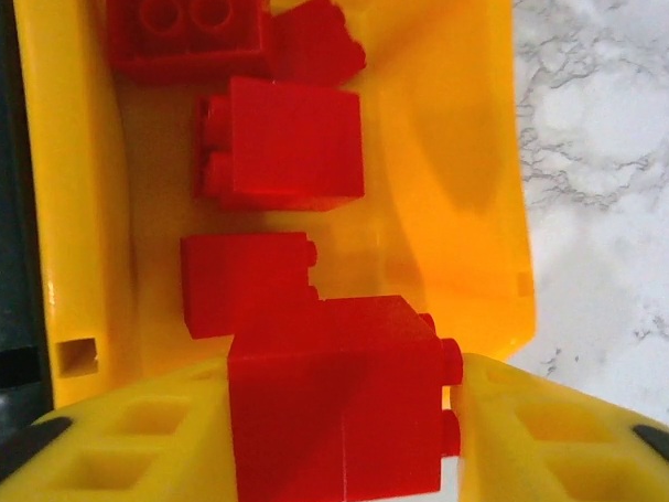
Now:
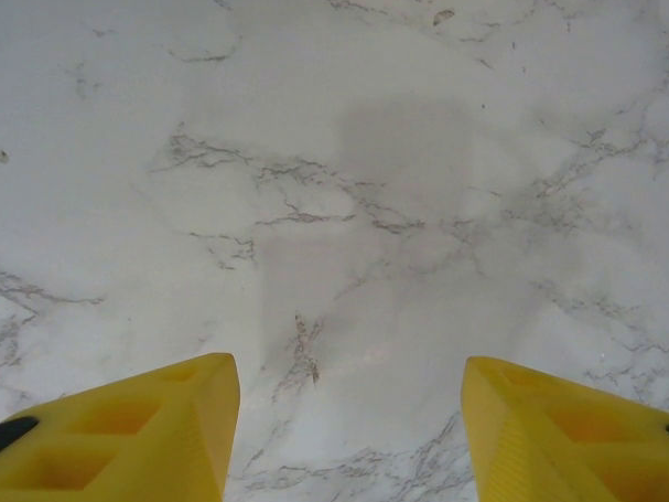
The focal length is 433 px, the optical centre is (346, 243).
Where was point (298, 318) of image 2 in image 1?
out of view
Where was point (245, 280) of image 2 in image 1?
out of view
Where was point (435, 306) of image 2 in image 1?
out of view
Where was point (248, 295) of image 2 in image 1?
out of view
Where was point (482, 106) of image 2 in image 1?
out of view
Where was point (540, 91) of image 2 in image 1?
out of view
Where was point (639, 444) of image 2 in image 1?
on the gripper
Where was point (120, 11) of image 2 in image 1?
out of view
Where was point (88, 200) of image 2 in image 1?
out of view
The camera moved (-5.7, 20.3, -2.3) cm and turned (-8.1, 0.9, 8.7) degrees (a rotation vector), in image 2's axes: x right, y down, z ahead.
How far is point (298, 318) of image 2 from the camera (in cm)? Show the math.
Same point in image 1: out of view, so can't triangulate
Estimated depth ≈ 19.9 cm
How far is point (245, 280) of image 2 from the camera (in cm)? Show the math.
Same point in image 1: out of view, so can't triangulate
Estimated depth ≈ 18.8 cm
